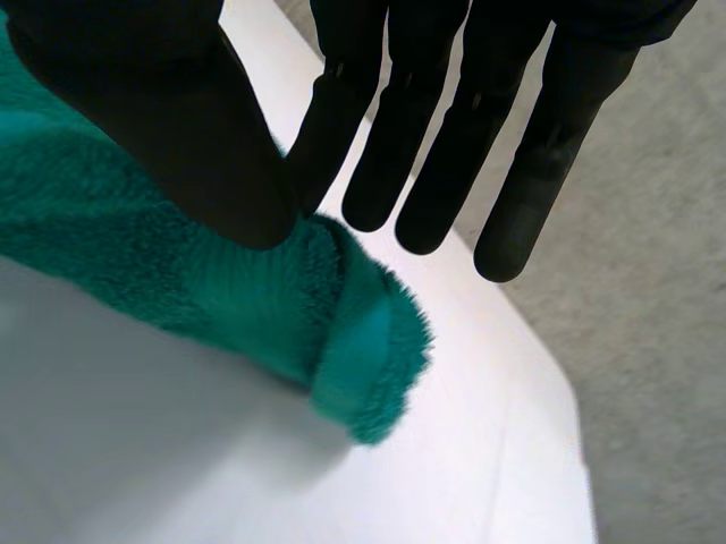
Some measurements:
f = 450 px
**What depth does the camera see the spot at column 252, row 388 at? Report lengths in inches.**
7.8

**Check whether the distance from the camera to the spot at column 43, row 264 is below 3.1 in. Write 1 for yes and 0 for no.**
0

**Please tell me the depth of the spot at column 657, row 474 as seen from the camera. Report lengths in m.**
0.591

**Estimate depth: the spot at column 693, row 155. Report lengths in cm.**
48.7

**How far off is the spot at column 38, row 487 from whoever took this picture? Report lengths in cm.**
12.5

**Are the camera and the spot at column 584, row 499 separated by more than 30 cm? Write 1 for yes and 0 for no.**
1

